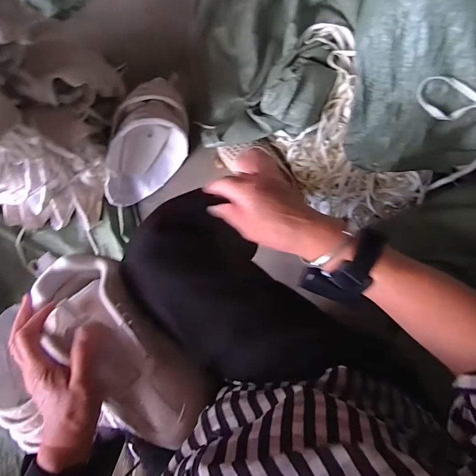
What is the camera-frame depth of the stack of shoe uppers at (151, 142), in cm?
73.1
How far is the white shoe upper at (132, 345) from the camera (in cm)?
37.7
